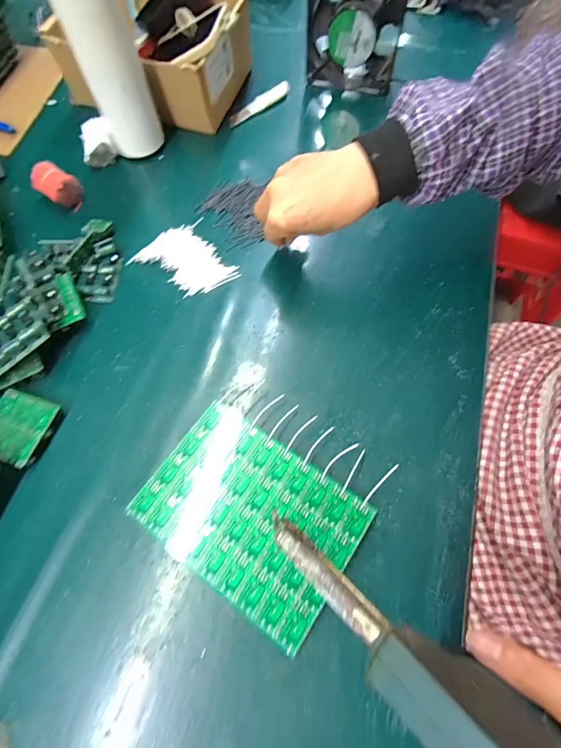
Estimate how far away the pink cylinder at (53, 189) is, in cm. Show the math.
Edges: (31, 169), (82, 202)
Actual size ≈ 7.4 cm
Size in pixels = √((82 − 31)² + (202 − 169)²) = 61 px
Focal length ≈ 360 px
Distance from the camera = focal length × actual size ÷ size in pixels = 360 × 7.4 ÷ 61 = 43.7 cm
